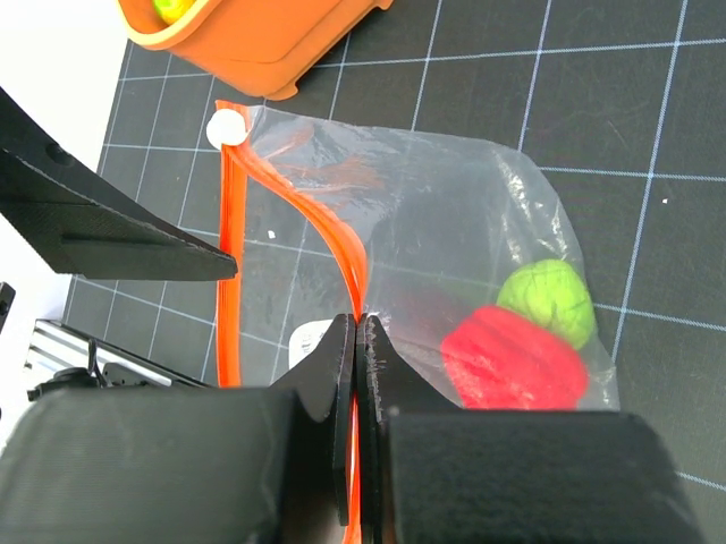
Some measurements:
how far away is the surface at column 178, row 396 from the camera in this shot
A) 64 millimeters
B) 118 millimeters
C) 34 millimeters
C
how far away is the surface at column 621, row 177 from the camera in this shot
A) 758 millimeters
B) 3413 millimeters
C) 1608 millimeters
D) 357 millimeters
D
how far away is the surface at column 570, row 218 from the camera in this shot
A) 217 millimeters
B) 371 millimeters
C) 126 millimeters
B
